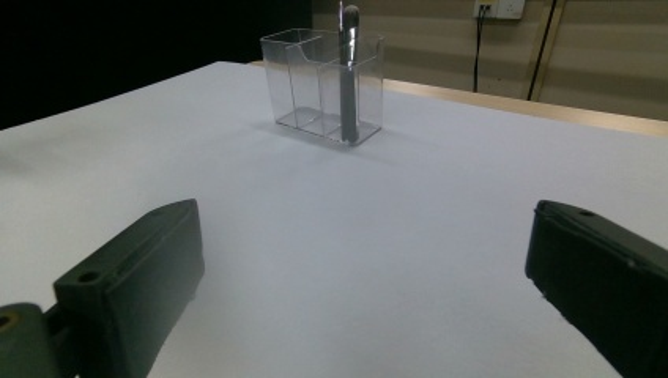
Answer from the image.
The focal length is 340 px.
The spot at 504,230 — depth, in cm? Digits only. 24.6
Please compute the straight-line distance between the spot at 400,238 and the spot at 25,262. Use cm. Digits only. 28.0
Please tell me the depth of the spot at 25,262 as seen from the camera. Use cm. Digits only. 25.5
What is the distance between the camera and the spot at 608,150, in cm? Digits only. 32.3
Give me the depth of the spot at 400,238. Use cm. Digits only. 24.7
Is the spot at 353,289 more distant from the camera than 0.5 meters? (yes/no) No.
